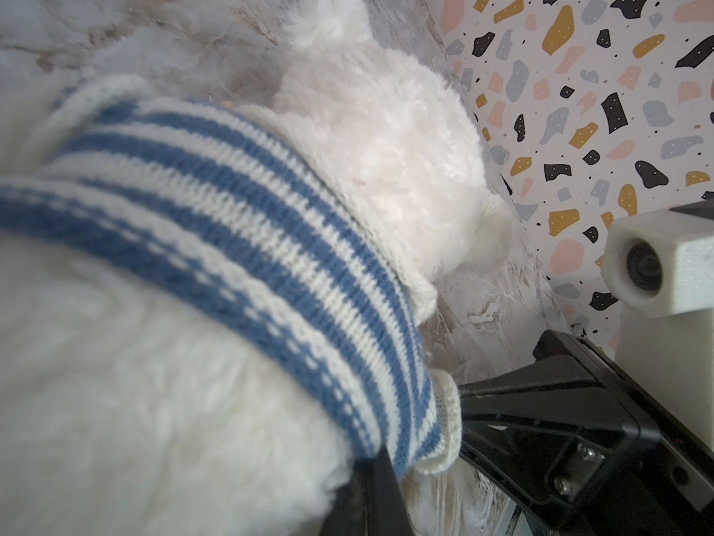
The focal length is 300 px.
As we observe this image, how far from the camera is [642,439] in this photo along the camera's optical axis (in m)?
0.112

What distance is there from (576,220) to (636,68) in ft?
0.726

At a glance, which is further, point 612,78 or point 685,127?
point 612,78

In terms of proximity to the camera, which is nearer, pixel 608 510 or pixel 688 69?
pixel 608 510

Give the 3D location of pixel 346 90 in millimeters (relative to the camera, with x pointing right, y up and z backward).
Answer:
(-3, 59, -110)

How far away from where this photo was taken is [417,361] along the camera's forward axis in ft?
0.299

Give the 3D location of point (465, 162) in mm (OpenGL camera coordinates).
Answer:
(49, 44, -137)

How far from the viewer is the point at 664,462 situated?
111 mm

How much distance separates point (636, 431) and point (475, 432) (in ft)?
0.206

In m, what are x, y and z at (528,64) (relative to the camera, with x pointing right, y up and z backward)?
(0.308, 0.340, -0.546)

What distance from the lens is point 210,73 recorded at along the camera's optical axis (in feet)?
0.618

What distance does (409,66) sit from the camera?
0.418ft

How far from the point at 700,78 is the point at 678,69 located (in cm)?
3.0

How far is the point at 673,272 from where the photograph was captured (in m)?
0.099

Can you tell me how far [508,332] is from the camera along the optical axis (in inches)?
13.21

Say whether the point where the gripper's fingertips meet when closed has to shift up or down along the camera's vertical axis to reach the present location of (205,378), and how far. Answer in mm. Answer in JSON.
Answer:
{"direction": "up", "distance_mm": 36}

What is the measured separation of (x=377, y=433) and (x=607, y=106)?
0.647m

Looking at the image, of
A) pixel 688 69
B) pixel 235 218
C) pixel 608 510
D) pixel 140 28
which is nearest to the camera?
pixel 235 218

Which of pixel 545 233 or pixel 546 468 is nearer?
pixel 546 468

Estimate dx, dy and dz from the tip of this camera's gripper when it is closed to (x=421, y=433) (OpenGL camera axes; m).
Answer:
(0.019, 0.005, -0.004)

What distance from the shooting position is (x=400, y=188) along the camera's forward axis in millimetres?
111

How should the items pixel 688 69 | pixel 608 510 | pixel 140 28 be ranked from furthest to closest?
1. pixel 688 69
2. pixel 140 28
3. pixel 608 510

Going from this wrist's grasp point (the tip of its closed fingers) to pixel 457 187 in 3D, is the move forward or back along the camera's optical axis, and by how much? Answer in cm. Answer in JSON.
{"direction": "forward", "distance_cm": 3.9}

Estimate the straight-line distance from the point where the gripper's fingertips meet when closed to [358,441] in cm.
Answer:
2.8

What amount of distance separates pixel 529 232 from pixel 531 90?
24.0 centimetres

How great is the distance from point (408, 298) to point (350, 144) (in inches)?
2.05

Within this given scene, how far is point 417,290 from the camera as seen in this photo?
0.324ft
